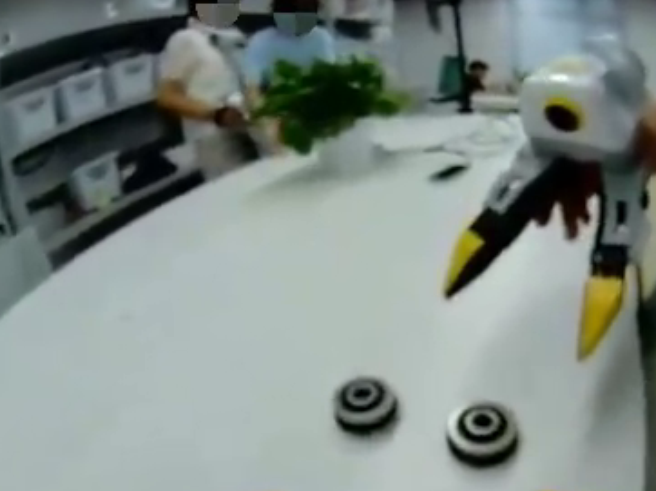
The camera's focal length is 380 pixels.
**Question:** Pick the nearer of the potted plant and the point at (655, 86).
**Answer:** the potted plant

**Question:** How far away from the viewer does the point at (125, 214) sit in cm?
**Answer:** roughly 243.1 cm

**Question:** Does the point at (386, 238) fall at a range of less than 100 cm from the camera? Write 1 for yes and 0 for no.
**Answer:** 1

